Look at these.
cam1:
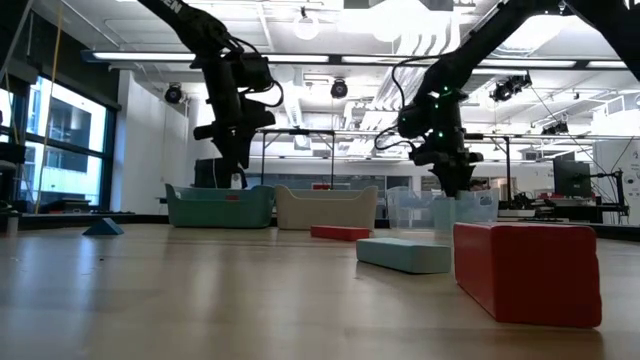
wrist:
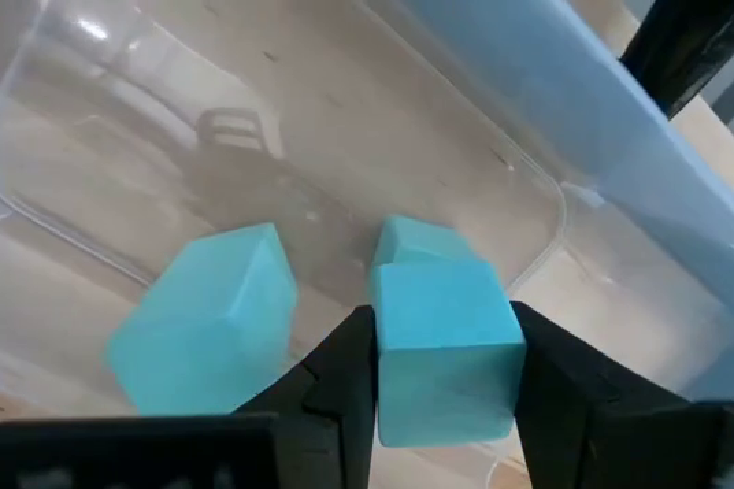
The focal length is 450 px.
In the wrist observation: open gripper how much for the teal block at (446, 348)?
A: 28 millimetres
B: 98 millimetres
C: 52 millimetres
A: 28 millimetres
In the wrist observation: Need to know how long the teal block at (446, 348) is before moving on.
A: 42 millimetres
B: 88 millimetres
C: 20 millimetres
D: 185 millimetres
A: 42 millimetres
